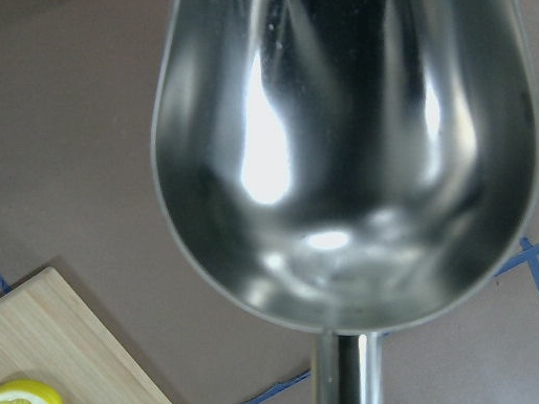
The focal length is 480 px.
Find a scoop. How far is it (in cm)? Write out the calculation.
Position in the image: (345, 142)
Edges: (168, 216), (525, 216)
Apparent size = 525 − 168 = 357 px
Real size ≈ 11.8 cm
Depth = focal length × real size / apparent size = 480 × 11.8 / 357 = 15.9 cm
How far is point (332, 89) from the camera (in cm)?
15.9
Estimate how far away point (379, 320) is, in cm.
13.8
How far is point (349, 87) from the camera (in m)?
0.16
